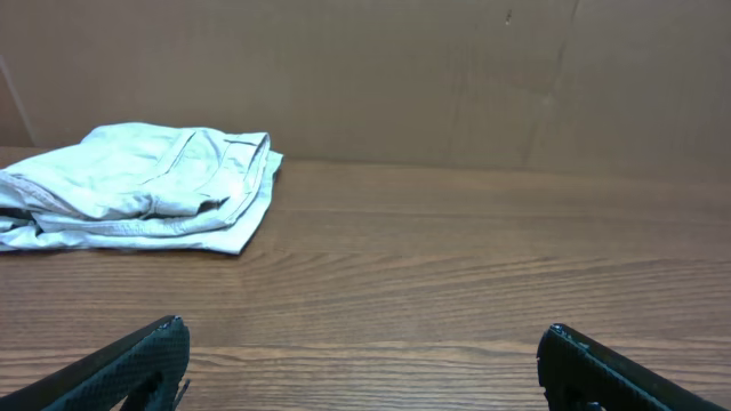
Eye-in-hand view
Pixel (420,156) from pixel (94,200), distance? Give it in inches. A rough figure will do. About 18in
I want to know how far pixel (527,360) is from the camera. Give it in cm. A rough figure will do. About 30cm
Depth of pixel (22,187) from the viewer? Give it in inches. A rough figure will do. About 14in
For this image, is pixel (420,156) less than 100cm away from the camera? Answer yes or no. Yes
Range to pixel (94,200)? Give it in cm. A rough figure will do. About 38cm
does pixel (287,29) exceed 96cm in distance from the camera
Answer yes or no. No
